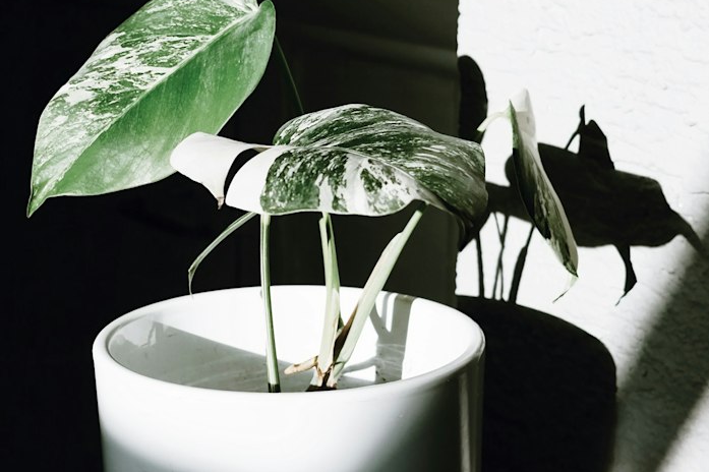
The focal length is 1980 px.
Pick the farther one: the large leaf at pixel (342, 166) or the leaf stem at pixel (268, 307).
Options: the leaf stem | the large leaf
the leaf stem
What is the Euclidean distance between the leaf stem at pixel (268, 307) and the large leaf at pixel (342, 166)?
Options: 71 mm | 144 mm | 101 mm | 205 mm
144 mm
